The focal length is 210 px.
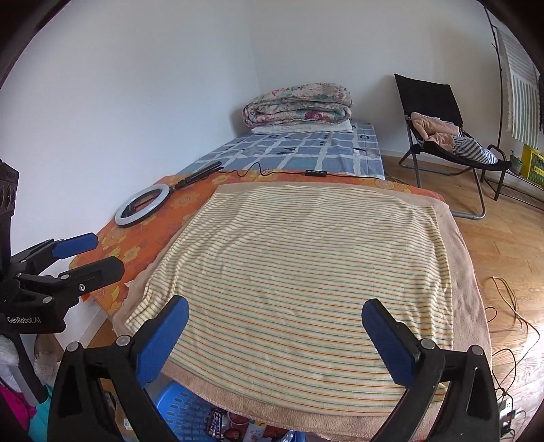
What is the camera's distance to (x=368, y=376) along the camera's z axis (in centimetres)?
19.2

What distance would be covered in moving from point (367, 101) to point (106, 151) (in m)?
1.797

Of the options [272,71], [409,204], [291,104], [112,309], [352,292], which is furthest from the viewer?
[272,71]

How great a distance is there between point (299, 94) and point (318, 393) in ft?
4.502

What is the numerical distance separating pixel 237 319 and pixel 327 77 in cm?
185.4

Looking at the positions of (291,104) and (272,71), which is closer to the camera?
(291,104)

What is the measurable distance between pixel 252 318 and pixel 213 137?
4.109 feet

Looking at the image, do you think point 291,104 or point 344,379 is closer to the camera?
point 344,379

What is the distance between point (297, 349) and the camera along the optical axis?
0.788 ft

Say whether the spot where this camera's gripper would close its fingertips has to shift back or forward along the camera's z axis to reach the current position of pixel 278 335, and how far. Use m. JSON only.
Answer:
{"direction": "forward", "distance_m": 0.128}

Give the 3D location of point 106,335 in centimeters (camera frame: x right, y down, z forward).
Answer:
(-70.4, 41.6, 59.3)

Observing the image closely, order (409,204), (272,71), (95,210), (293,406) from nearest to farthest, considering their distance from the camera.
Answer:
(293,406), (409,204), (95,210), (272,71)

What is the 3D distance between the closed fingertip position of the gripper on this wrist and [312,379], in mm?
163

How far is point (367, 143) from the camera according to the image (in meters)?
0.938

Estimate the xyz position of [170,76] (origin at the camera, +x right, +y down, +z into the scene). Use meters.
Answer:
(-0.552, -0.851, 0.765)

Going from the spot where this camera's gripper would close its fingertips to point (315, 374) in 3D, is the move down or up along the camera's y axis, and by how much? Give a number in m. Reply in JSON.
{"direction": "down", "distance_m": 0.132}

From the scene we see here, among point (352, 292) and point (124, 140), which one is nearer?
point (352, 292)

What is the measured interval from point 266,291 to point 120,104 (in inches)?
37.92

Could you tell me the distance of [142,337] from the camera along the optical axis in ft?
0.224

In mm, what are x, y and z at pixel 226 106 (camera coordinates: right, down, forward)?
(-335, -918, 1249)

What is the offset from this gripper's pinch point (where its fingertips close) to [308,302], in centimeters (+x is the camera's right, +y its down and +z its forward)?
(4.9, 6.0, 16.0)

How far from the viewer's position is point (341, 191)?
19.22 inches

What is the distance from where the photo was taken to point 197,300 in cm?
31.6

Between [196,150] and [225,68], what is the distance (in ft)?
2.387

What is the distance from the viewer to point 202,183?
0.726 meters

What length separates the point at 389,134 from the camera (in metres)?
1.421

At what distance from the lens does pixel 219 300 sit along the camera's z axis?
12.26 inches
